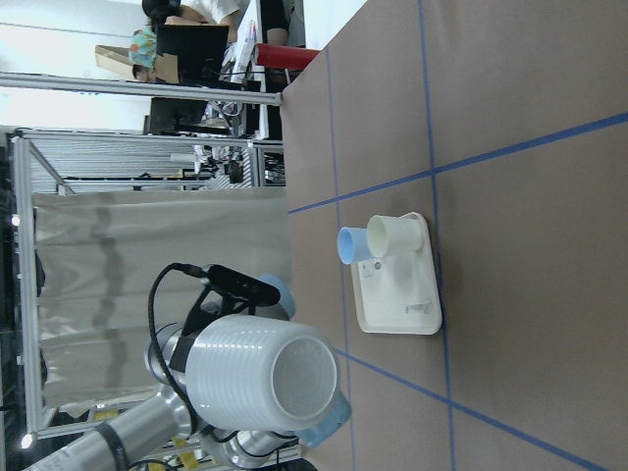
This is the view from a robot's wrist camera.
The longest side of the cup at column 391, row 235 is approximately 101 mm.
